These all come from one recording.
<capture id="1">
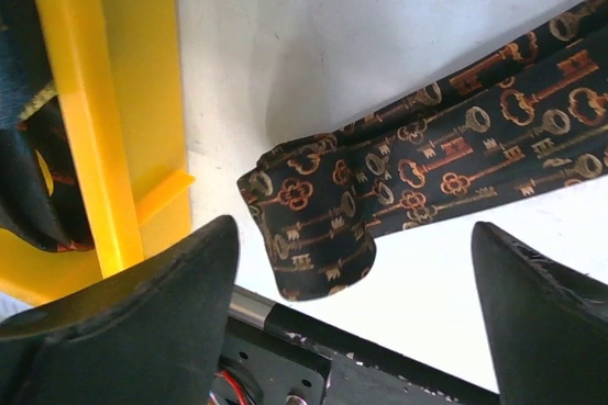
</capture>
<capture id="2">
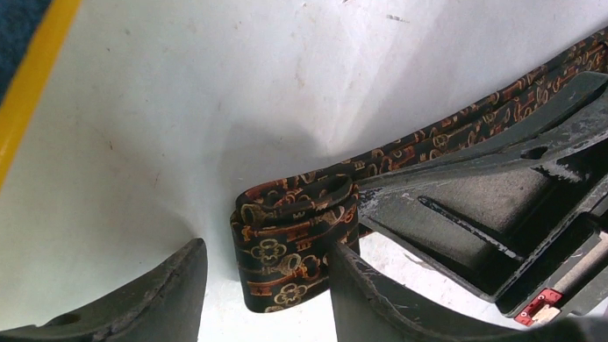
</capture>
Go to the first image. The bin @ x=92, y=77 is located 89mm from the end effector's fingertips.
